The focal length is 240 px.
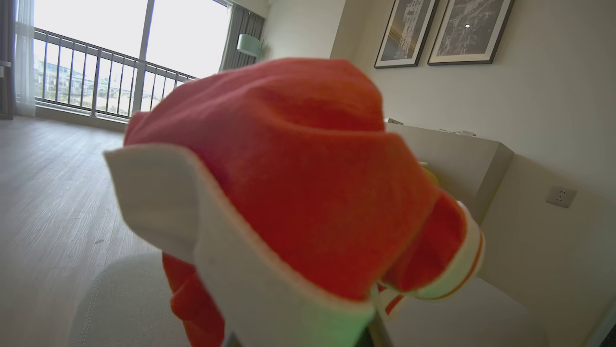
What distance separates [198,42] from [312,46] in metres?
1.89

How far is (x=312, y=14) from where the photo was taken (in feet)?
8.03

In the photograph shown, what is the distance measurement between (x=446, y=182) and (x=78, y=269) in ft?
4.95

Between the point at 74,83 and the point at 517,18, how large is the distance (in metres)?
4.15

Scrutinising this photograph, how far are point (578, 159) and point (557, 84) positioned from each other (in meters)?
0.39

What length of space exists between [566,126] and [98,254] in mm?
2053

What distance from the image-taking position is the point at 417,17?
70.17 inches

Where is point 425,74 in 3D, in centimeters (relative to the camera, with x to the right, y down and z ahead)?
(82.6, -68.8, 166.3)

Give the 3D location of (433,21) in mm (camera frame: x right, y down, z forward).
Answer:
(901, -1082, 1679)

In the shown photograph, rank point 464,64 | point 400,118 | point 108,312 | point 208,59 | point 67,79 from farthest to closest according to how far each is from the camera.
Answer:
1. point 208,59
2. point 67,79
3. point 400,118
4. point 464,64
5. point 108,312

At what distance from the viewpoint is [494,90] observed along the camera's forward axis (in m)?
1.30

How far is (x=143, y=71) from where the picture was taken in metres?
3.02

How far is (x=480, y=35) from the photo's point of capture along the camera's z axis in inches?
56.10

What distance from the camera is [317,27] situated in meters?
2.33

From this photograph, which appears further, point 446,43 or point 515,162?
point 446,43

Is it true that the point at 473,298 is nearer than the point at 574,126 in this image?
Yes

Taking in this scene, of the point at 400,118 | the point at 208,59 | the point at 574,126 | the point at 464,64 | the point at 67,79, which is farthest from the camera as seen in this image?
the point at 208,59

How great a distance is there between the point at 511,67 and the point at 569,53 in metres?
0.24

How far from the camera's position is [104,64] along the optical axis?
2.79 meters

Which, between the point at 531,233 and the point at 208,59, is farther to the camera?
the point at 208,59

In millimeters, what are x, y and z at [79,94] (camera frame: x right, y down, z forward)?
(-2709, -939, 2741)

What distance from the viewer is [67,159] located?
166.8 centimetres

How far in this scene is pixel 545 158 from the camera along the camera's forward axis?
3.495ft
